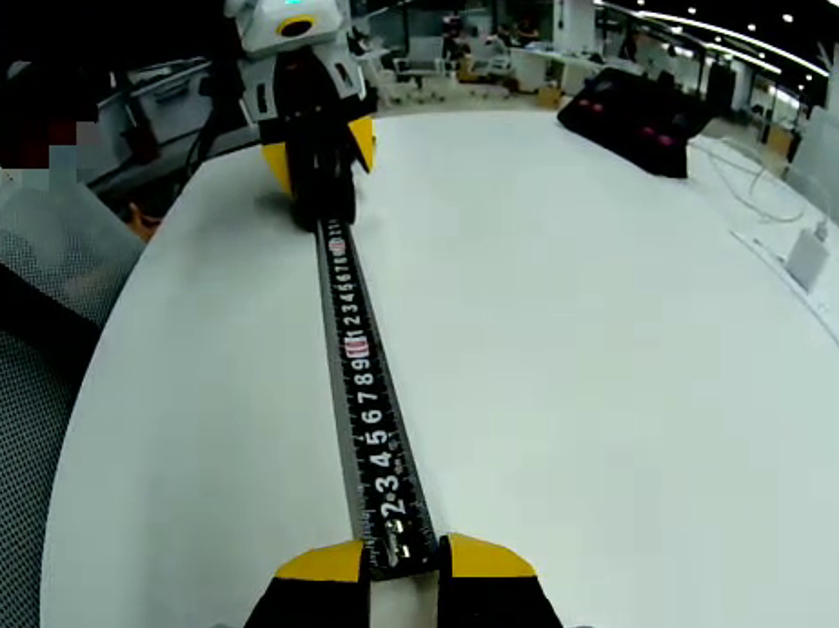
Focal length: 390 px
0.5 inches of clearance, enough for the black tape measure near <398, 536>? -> no
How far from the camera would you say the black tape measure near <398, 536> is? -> About 4.6 inches.
